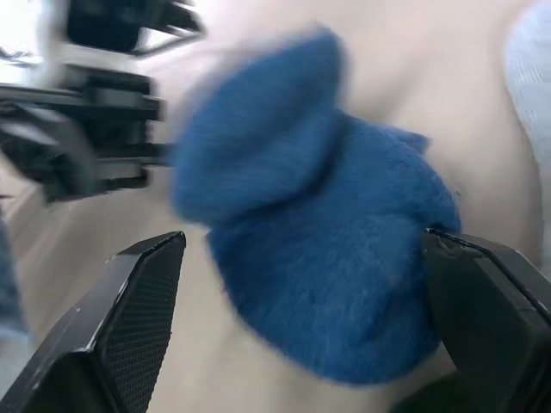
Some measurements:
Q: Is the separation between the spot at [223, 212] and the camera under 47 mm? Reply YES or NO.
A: NO.
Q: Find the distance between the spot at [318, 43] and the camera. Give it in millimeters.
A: 94 mm.
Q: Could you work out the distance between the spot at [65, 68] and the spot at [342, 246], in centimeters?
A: 15.1 cm.
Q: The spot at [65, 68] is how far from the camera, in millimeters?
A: 156 mm.
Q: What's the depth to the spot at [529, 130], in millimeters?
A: 113 mm.
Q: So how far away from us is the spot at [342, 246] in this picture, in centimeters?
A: 9.6 cm.
